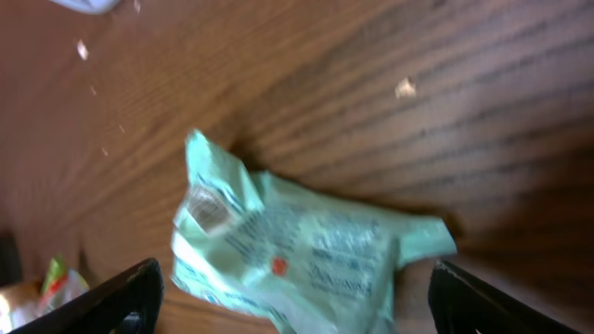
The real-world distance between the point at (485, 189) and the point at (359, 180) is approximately 4.6 cm.
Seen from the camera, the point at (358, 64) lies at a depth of 12.3 cm.
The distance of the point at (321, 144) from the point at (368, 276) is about 5.8 cm.
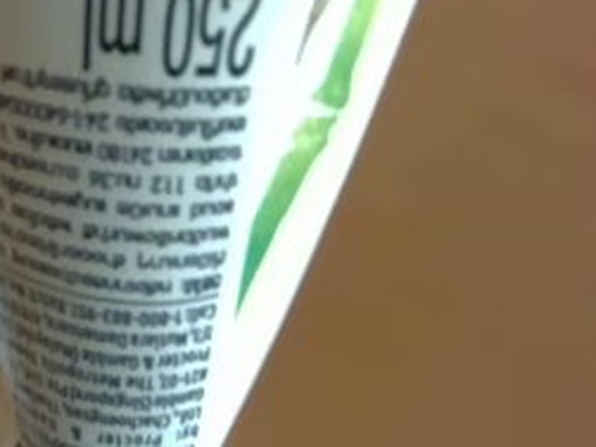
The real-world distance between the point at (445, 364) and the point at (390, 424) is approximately 5.3 cm.
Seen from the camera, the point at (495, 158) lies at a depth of 30.5 cm.
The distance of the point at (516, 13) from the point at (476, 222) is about 9.8 cm.
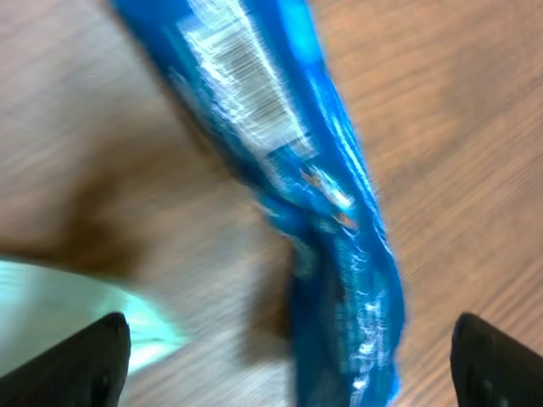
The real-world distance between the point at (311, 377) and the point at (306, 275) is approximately 3.9 cm.
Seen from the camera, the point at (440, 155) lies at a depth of 16.3 cm.
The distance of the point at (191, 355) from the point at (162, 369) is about 1.2 cm.
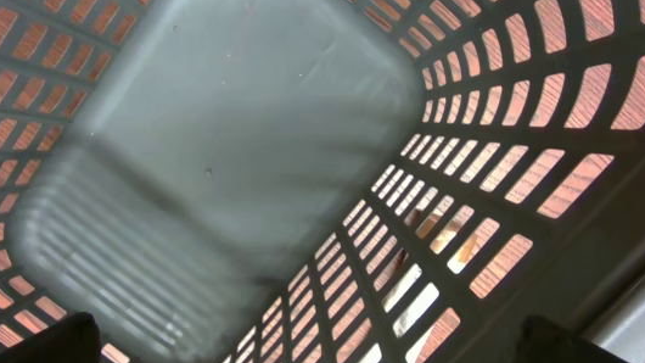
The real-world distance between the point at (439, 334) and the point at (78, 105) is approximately 32.3 cm.
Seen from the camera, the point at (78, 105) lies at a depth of 31.8 cm.
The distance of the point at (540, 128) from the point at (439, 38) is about 11.6 cm.
